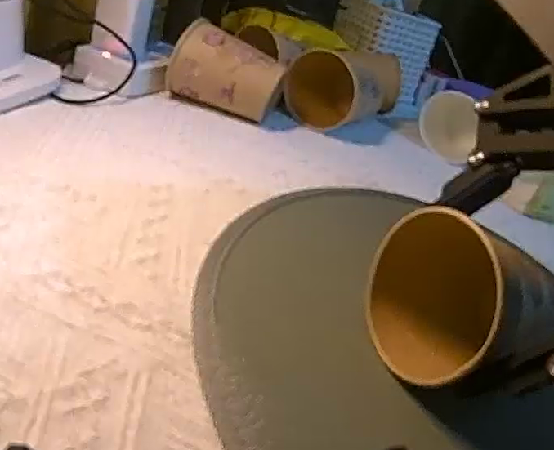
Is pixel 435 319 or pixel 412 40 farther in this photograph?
pixel 412 40

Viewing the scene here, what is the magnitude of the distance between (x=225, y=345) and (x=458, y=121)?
37.6 cm

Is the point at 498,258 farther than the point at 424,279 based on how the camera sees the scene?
No

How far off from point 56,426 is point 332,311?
135 mm

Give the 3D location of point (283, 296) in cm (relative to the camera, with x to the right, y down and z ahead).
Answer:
(0.3, 3.2, 22.9)

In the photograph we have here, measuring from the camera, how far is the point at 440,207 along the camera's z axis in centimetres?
20.8

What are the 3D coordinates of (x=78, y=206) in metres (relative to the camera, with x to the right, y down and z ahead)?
(-0.100, -0.012, 0.242)

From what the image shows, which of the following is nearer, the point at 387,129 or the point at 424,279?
the point at 424,279

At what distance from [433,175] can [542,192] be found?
4.32 inches

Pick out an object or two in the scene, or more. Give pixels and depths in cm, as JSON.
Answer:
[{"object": "cup", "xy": [444, 296], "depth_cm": 22.6}, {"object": "mat", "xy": [288, 385], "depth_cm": 18.4}, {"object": "white basket", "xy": [386, 22], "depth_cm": 53.0}]

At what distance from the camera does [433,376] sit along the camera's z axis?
199 mm

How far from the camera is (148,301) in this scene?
200 millimetres

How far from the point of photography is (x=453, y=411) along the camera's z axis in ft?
0.660

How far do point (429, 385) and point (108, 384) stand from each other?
0.126 m

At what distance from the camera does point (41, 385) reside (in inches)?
5.85

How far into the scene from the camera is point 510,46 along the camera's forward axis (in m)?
1.066

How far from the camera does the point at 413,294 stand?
0.225 metres

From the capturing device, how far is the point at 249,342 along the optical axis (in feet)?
0.647
